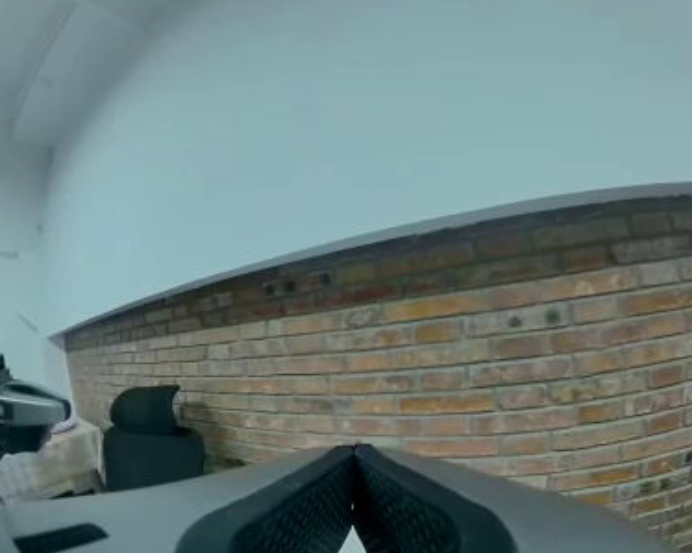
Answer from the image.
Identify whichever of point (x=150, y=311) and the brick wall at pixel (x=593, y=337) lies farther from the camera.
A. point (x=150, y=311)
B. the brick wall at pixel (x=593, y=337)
A. point (x=150, y=311)
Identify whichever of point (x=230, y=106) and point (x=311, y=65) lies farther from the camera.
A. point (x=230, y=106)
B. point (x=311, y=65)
A. point (x=230, y=106)
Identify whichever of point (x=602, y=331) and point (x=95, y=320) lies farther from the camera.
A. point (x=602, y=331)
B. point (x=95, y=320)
B. point (x=95, y=320)
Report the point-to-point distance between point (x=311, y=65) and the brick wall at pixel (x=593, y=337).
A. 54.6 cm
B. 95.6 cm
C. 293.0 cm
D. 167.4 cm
B. 95.6 cm
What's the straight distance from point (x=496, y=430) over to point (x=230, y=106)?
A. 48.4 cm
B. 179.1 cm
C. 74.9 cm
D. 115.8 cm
D. 115.8 cm
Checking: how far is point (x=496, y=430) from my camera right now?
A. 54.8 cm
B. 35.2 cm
A. 54.8 cm
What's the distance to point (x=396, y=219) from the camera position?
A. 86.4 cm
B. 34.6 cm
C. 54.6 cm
C. 54.6 cm
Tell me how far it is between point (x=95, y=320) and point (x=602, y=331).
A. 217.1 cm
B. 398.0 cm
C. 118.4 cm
A. 217.1 cm
